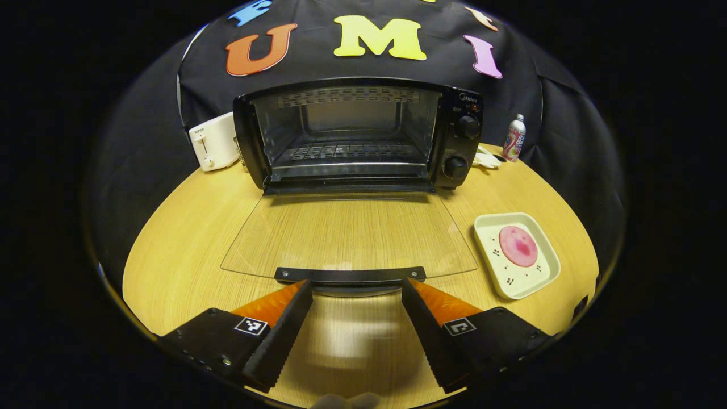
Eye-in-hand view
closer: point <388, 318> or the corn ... Not in view.
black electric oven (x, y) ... <358, 133>
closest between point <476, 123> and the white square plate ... point <476, 123>
